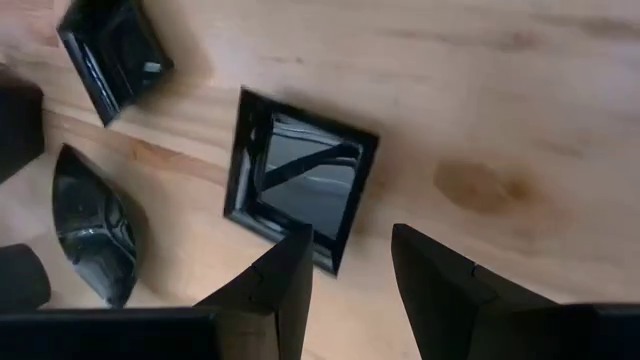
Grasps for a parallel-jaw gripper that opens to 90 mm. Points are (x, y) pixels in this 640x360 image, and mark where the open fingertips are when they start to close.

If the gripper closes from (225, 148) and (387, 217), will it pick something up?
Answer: Yes

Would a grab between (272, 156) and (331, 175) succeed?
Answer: No

